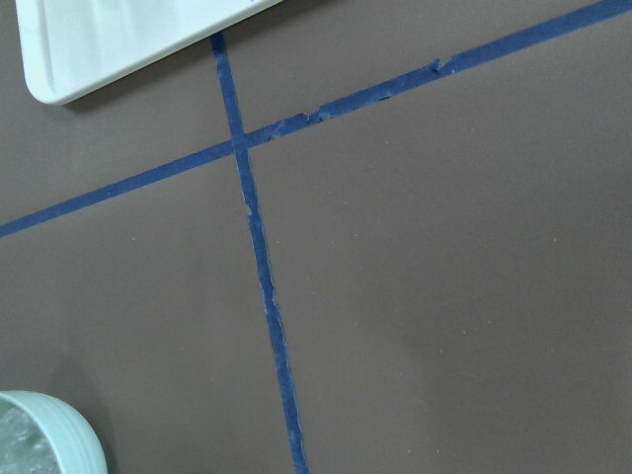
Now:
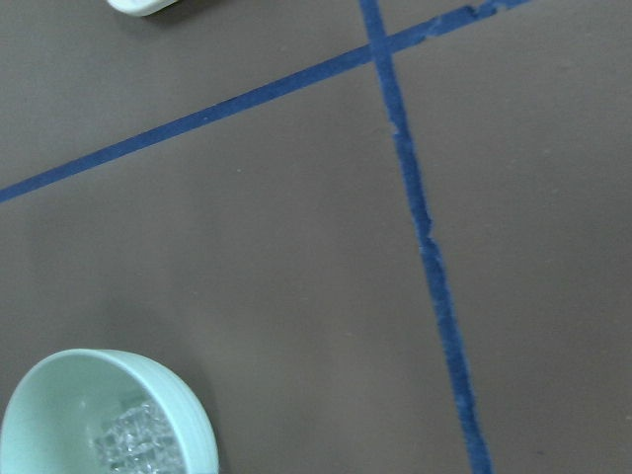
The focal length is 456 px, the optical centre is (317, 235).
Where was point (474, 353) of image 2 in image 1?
[303, 397]
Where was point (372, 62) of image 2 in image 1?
[233, 155]
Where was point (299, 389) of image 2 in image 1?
[175, 424]
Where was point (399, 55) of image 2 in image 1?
[253, 150]
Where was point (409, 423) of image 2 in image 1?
[255, 454]
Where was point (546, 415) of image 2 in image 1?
[353, 449]
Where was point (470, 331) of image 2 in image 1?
[300, 379]
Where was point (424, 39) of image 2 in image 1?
[271, 138]
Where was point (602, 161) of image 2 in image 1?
[394, 245]
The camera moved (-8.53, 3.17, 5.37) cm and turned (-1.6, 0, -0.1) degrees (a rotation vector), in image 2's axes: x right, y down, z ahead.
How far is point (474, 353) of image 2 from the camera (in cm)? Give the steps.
Match in image 1: (303, 397)
Lens distortion: small
Without the rotation = (303, 397) rotated by (1.6, 0, 0.1) degrees = (303, 383)
Parallax in x = 303 − 474 = -171 px
Pixels from centre = 303 − 317 = -14 px
Depth = (focal length × move right − pixels from centre × move ahead) / parallax = (456 × (-8.53) − (-14) × 5.37) / (-171) = (-3889.68 − (-75.18)) / (-171) = -3814.5 / (-171) = 22.3 cm
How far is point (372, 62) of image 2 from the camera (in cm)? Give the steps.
Match in image 1: (233, 155)
Lens distortion: small
Without the rotation = (233, 155) rotated by (1.6, 0, 0.1) degrees = (233, 142)
Parallax in x = 233 − 372 = -139 px
Pixels from centre = 233 − 317 = -84 px
Depth = (focal length × move right − pixels from centre × move ahead) / parallax = (456 × (-8.53) − (-84) × 5.37) / (-139) = (-3889.68 − (-451.08)) / (-139) = -3438.6 / (-139) = 24.7 cm
